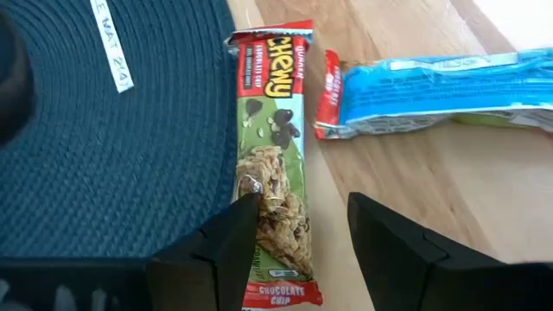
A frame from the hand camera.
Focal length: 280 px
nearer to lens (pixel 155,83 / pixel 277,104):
pixel 277,104
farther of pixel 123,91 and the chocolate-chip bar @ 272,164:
pixel 123,91
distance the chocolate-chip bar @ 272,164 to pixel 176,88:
7.2 cm
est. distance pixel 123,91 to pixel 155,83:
1.8 cm
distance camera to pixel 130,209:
13.2 cm
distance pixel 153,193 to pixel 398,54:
13.5 cm
